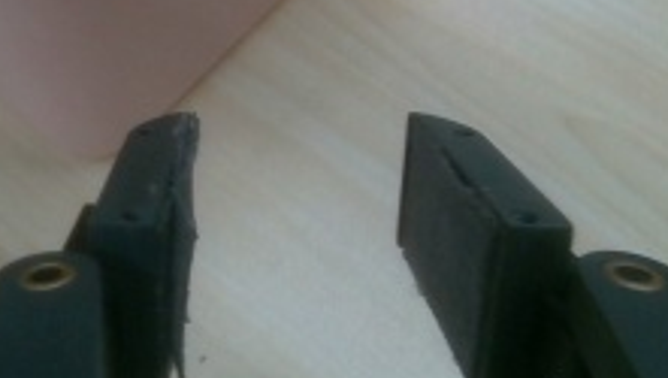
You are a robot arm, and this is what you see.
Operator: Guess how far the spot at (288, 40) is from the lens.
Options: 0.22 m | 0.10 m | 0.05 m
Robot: 0.22 m
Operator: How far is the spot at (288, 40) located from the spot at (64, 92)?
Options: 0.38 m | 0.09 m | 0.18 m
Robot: 0.09 m
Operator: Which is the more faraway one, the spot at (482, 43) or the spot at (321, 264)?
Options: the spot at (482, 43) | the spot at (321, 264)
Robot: the spot at (482, 43)
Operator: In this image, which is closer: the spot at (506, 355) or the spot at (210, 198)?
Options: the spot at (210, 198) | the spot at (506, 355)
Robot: the spot at (506, 355)
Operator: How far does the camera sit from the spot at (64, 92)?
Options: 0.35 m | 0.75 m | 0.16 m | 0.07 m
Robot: 0.16 m
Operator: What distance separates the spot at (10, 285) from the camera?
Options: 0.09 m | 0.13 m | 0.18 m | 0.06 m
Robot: 0.06 m
